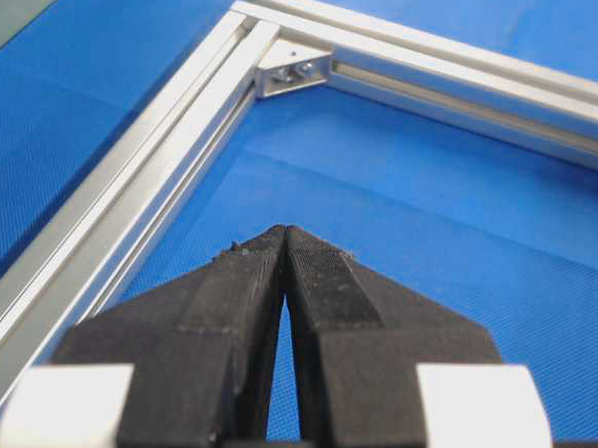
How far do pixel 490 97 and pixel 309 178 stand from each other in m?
0.087

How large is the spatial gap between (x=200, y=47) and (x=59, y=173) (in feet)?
0.294

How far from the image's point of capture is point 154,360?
73 mm

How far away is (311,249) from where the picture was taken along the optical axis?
0.130 m

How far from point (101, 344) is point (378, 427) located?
0.109 ft

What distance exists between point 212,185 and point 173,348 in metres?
0.204

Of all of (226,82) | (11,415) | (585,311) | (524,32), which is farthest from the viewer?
(524,32)

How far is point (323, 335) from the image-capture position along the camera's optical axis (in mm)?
79

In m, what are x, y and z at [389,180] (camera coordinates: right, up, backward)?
(0.039, 0.019, -0.282)

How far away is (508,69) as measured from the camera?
28.7cm

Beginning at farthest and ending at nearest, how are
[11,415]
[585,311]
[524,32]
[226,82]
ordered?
1. [524,32]
2. [226,82]
3. [585,311]
4. [11,415]

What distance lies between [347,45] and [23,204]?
0.157m

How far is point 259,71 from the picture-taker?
30.0cm

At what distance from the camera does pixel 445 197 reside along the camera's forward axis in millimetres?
277

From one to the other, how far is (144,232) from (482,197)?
140 millimetres

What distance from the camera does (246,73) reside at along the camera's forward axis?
0.963 feet

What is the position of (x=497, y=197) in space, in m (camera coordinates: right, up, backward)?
(0.084, 0.011, -0.279)

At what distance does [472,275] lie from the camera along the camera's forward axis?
0.250 meters

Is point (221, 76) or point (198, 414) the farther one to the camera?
point (221, 76)

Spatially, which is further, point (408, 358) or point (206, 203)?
point (206, 203)

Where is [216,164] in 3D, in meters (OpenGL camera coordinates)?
(-0.036, 0.026, -0.284)

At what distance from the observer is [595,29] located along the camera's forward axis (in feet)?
1.219

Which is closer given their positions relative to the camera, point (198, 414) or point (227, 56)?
point (198, 414)
